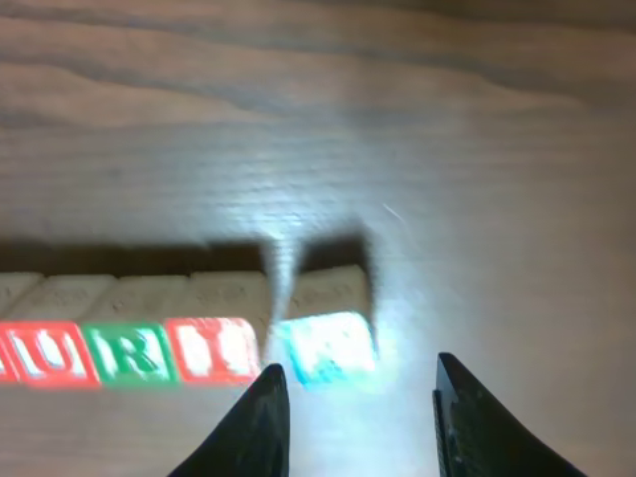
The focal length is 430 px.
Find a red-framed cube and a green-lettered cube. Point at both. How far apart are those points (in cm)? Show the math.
Red-framed cube: pixel (45, 343), depth ≈ 15.3 cm
Green-lettered cube: pixel (129, 345), depth ≈ 15.3 cm
Offset across the image ≈ 3.0 cm
Depth offset = 15.3 − 15.3 = 0.0 cm
Straight-line distance = √(offset across the image² + depth offset²) = √(3.0² + 0.0²) = 3.0 cm
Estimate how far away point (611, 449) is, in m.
0.220
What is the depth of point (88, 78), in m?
0.140
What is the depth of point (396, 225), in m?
0.163
